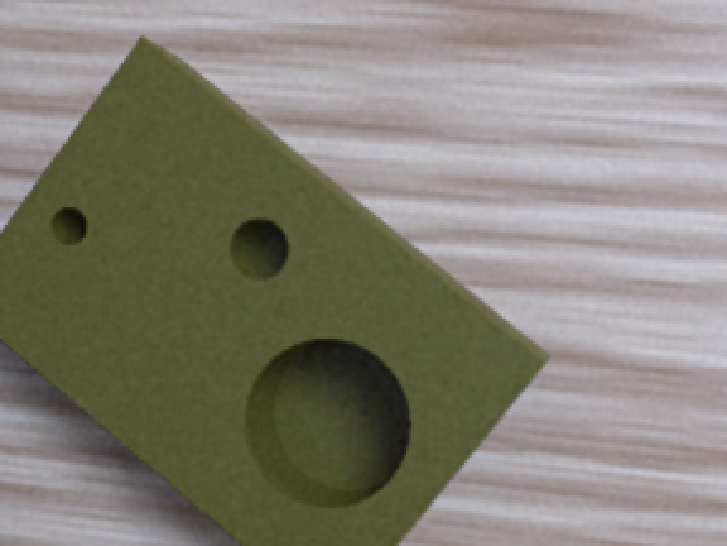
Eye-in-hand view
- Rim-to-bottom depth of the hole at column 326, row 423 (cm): 1.7 cm
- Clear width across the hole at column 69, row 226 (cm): 0.7 cm
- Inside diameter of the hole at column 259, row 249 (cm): 1.0 cm
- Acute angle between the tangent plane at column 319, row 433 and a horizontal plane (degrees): 0°
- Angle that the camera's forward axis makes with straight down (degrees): 12°
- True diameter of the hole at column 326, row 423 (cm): 2.8 cm
